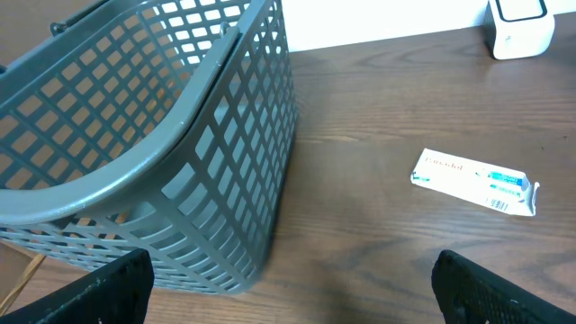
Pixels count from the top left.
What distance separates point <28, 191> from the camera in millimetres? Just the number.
147
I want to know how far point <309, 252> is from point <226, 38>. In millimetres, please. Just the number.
275
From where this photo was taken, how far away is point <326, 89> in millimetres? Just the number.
616
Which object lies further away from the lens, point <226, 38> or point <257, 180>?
point <257, 180>
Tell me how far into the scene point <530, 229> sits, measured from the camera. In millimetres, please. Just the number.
338
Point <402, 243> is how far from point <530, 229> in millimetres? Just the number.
145
